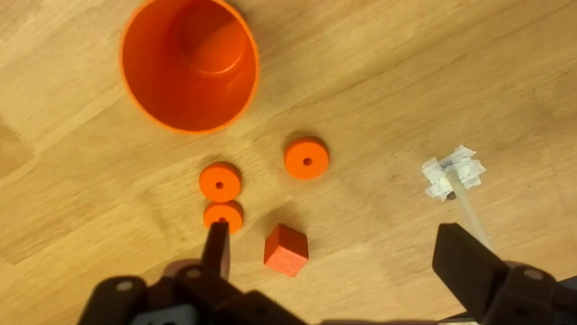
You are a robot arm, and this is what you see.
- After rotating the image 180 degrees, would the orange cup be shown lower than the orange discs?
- Yes
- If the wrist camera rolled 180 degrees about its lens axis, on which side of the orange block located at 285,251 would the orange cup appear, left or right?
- Right
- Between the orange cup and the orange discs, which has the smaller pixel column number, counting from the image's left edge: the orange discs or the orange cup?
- The orange cup
